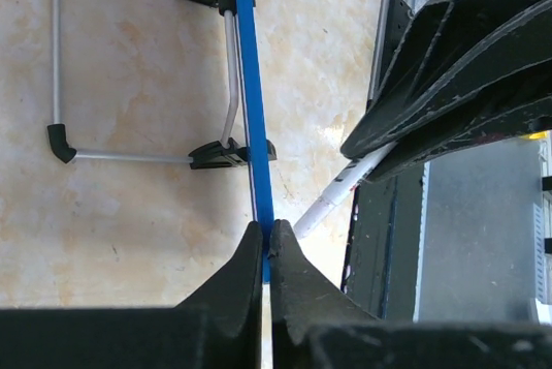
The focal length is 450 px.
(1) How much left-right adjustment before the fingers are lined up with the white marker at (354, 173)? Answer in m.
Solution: Compared with the fingertips, the white marker at (354, 173) sits off to the side by 0.039 m right.
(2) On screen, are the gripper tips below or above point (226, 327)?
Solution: In the photo, the gripper tips are above point (226, 327).
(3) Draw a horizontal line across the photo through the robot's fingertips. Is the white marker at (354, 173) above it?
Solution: Yes.
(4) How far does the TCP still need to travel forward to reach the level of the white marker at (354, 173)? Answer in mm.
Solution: Along where the gripper points, the separation between its tips and the white marker at (354, 173) is 52 mm.
